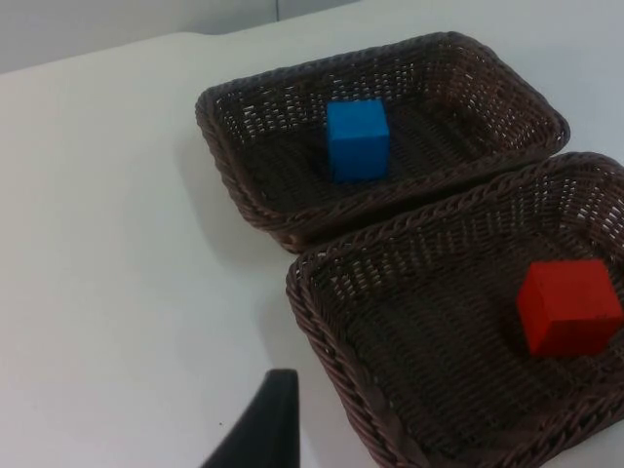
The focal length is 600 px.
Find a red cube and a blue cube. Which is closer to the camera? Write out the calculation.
Red cube: pixel (569, 306), depth ≈ 40.0 cm
Blue cube: pixel (357, 139), depth ≈ 50.4 cm
Compare the depths: 40.0 < 50.4
Closer to the camera: red cube
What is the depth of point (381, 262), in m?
0.453
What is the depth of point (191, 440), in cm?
40.3
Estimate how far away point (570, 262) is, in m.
0.423
